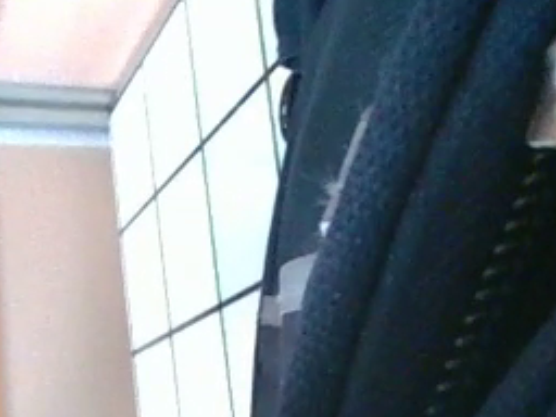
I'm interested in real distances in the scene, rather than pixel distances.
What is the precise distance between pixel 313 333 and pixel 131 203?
2.054 feet

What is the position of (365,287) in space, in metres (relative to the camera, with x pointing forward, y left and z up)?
(0.060, -0.006, -0.006)

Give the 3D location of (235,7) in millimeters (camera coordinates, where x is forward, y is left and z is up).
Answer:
(483, 22, 106)

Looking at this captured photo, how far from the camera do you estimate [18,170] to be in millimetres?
754

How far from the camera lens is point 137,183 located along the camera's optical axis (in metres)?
0.66

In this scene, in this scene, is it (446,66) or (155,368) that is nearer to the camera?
(446,66)

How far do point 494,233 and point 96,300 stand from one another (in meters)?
0.71

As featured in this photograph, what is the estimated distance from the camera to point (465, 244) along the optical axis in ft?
0.19

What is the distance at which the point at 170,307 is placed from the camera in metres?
0.59

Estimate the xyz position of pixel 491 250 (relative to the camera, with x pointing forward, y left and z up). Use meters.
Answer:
(0.058, -0.015, -0.003)

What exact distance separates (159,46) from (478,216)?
1.863ft

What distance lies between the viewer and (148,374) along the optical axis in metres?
0.64

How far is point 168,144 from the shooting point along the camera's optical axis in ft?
1.94

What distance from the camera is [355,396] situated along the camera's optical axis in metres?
0.06

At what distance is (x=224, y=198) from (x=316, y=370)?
17.45 inches

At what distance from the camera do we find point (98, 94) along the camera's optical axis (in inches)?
30.30

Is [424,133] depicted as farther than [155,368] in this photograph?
No

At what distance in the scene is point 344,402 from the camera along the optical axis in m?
0.06

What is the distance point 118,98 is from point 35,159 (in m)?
0.11
